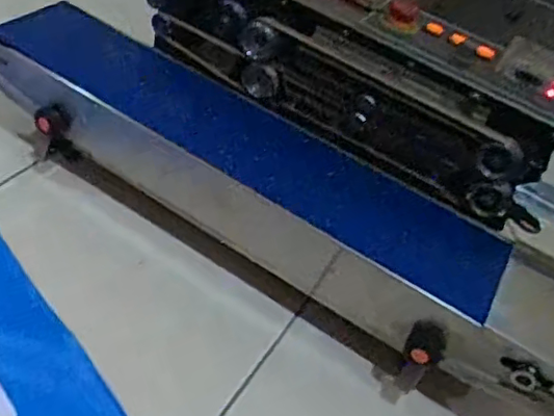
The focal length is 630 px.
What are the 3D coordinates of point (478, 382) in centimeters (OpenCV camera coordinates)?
(20.1, 17.5, 65.0)

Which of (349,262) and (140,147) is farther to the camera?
(140,147)

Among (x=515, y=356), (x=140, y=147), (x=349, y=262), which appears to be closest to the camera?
(x=515, y=356)

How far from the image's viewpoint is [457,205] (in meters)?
0.743

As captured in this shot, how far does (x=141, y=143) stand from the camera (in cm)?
74.0

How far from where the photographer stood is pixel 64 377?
24.20 inches

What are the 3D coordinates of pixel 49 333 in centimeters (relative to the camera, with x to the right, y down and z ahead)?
(-23.8, 13.1, 64.4)

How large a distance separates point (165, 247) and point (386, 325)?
0.275 meters

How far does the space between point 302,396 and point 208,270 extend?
19.6 cm

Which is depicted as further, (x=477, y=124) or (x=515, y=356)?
(x=477, y=124)

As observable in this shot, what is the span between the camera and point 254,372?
26.29 inches

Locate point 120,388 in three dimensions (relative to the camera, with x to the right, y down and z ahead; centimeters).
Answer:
(-17.7, 20.4, 70.1)

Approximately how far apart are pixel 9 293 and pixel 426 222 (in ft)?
1.517

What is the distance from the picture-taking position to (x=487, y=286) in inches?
24.65

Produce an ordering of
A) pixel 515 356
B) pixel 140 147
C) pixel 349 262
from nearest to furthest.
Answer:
pixel 515 356 → pixel 349 262 → pixel 140 147

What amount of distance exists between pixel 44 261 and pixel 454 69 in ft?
1.831

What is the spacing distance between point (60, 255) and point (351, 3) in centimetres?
48.6

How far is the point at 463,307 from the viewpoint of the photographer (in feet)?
2.022

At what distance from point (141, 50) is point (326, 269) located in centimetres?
40.2

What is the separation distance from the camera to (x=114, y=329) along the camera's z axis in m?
0.737

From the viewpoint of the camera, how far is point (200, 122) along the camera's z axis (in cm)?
82.4

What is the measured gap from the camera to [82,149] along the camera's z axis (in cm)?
78.9

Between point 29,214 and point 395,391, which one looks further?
point 29,214
